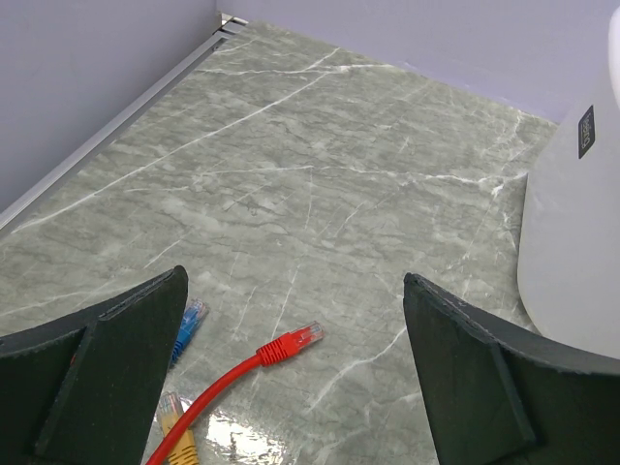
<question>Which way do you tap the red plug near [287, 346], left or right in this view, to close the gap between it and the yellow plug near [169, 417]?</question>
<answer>Left.</answer>
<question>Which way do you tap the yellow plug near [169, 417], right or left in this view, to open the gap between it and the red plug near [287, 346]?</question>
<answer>Left.</answer>
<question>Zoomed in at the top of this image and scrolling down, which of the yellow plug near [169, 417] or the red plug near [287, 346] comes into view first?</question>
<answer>The red plug.</answer>
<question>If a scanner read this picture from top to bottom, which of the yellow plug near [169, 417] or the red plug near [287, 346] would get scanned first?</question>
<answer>The red plug.</answer>
